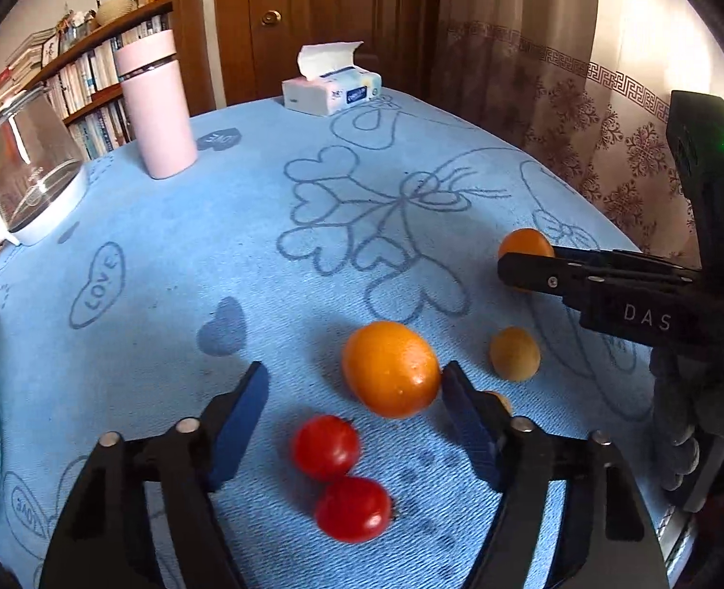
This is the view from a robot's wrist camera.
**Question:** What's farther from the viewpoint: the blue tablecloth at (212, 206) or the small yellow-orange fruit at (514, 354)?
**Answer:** It's the blue tablecloth.

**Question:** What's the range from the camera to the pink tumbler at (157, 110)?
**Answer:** Maybe 19.2cm.

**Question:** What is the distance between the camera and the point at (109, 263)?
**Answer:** 16.9cm, roughly.

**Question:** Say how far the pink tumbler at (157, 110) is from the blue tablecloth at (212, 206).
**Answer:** Straight line: 13.1cm.

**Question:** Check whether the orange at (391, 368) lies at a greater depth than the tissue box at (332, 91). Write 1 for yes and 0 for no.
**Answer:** 0

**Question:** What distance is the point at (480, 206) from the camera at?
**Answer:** The camera is 22.9cm from the point at (480, 206).

